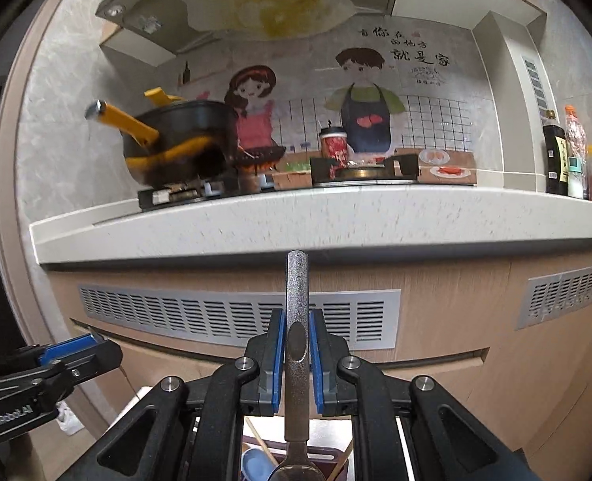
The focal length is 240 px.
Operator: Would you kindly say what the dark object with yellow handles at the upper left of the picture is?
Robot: A black cooking pan
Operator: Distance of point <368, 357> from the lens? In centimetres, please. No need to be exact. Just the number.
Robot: 27
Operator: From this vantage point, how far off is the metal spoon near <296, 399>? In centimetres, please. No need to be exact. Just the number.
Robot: 10
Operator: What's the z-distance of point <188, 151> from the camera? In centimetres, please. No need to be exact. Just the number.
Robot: 45
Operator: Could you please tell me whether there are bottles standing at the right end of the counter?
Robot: Yes, there are.
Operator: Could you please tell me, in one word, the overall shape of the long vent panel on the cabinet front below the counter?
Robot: Rectangular
